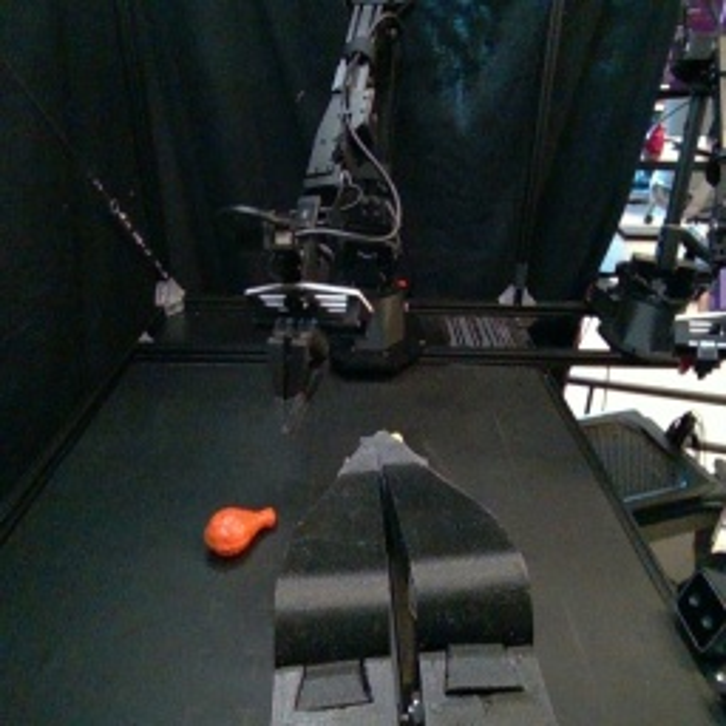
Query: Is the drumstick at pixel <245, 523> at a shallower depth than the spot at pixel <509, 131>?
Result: Yes
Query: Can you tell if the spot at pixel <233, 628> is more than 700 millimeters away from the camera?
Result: No
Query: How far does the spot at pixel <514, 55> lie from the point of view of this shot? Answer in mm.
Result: About 910 millimeters.
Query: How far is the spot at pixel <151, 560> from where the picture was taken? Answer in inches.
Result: Depth: 20.2 inches.
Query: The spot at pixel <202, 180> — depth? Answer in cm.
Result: 100.9 centimeters, roughly.
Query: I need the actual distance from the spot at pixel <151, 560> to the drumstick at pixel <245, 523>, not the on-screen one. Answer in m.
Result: It comes to 0.117 meters.
